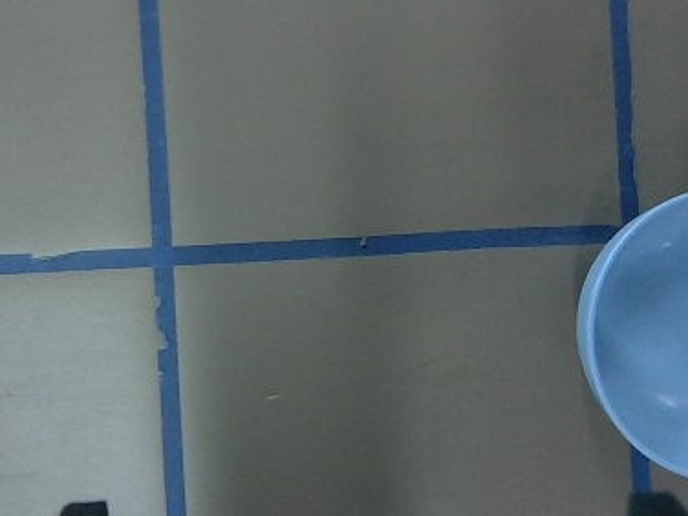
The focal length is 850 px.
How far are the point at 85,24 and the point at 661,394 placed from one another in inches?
13.76

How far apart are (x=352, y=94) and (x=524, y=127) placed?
0.091 m

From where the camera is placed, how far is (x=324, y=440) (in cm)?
43.7

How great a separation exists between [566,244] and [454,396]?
9.8 cm

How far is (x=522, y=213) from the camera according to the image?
44.4 cm

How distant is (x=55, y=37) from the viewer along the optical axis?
41.0 centimetres

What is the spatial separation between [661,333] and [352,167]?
184 millimetres

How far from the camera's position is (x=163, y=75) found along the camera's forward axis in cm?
41.7

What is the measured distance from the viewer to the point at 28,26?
0.408m

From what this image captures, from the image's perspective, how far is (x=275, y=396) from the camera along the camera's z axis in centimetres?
43.3

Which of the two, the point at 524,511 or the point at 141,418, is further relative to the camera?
the point at 524,511

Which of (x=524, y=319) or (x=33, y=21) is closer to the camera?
(x=33, y=21)

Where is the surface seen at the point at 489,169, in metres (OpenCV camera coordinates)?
(0.075, -0.046, 0.440)

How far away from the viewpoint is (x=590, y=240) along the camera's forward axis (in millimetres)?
450

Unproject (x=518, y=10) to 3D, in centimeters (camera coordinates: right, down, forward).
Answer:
(9.0, -12.8, 43.7)

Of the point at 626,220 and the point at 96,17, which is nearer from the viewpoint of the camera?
the point at 96,17

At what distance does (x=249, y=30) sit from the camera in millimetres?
421

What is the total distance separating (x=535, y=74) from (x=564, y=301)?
0.119 meters

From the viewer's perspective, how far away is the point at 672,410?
0.448m

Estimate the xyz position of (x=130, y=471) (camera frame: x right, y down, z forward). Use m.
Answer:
(-0.107, 0.107, 0.426)

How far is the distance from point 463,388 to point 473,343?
0.024 m
